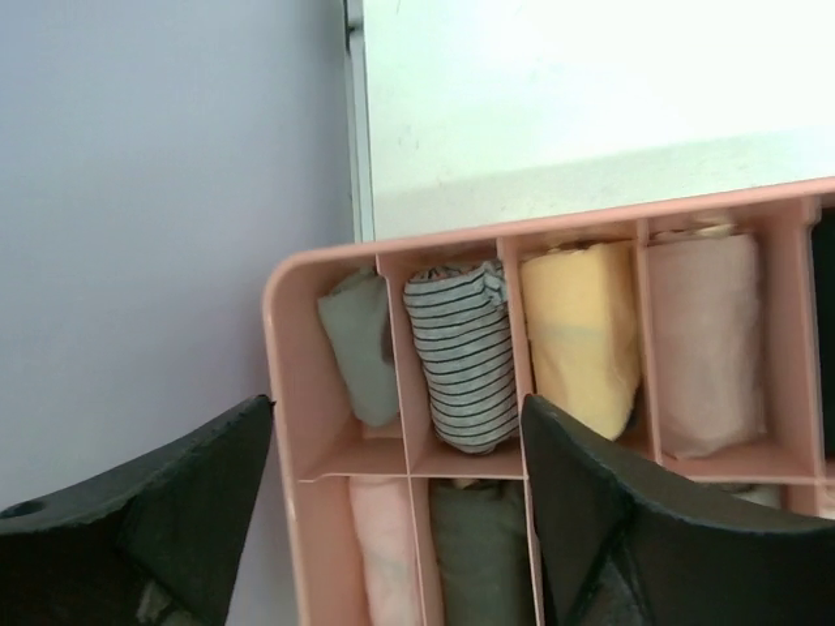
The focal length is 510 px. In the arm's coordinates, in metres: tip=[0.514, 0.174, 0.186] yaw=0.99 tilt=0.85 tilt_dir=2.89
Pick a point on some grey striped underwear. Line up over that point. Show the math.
Grey striped underwear: at (457, 305)
Spot straight below the gripper: (480, 356)
Gap right in the image ~ -0.009 m
Gap up in the image ~ 0.025 m
Image right, in the arm's axes = (cos(yaw), sin(yaw)) = (cos(0.99), sin(0.99)) = (0.549, 0.836)
Image up, in the arm's axes = (-sin(yaw), cos(yaw)) = (-0.836, 0.549)
Move = gap right * image right + gap up * image up = -0.009 * (0.549, 0.836) + 0.025 * (-0.836, 0.549) = (-0.026, 0.006) m
Target = tip + move = (0.514, 0.174) + (-0.026, 0.006) = (0.488, 0.180) m
Length of the move = sqrt((-0.026)**2 + 0.006**2) = 0.027 m
Lined up before the move (within 0.02 m)? 0.027 >= 0.02, so no
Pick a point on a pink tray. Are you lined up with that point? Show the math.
Pink tray: at (326, 446)
Spot straight below the gripper: (480, 356)
Gap right in the image ~ -0.086 m
Gap up in the image ~ -0.054 m
Image right, in the arm's axes = (cos(yaw), sin(yaw)) = (cos(0.99), sin(0.99)) = (0.549, 0.836)
Image up, in the arm's axes = (-sin(yaw), cos(yaw)) = (-0.836, 0.549)
Move = gap right * image right + gap up * image up = -0.086 * (0.549, 0.836) + (-0.054) * (-0.836, 0.549) = (-0.002, -0.102) m
Target = tip + move = (0.514, 0.174) + (-0.002, -0.102) = (0.512, 0.072) m
Length of the move = sqrt((-0.002)**2 + (-0.102)**2) = 0.102 m
Lined up (within 0.02 m)? 0.102 >= 0.02, so no
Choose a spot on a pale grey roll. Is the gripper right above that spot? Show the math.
Pale grey roll: at (355, 309)
Spot straight below the gripper: (480, 356)
Gap right in the image ~ -0.071 m
Gap up in the image ~ 0.021 m
Image right, in the arm's axes = (cos(yaw), sin(yaw)) = (cos(0.99), sin(0.99)) = (0.549, 0.836)
Image up, in the arm's axes = (-sin(yaw), cos(yaw)) = (-0.836, 0.549)
Move = gap right * image right + gap up * image up = -0.071 * (0.549, 0.836) + 0.021 * (-0.836, 0.549) = (-0.057, -0.048) m
Target = tip + move = (0.514, 0.174) + (-0.057, -0.048) = (0.457, 0.126) m
Length of the move = sqrt((-0.057)**2 + (-0.048)**2) = 0.075 m
Lined up (within 0.02 m)? 0.075 >= 0.02, so no
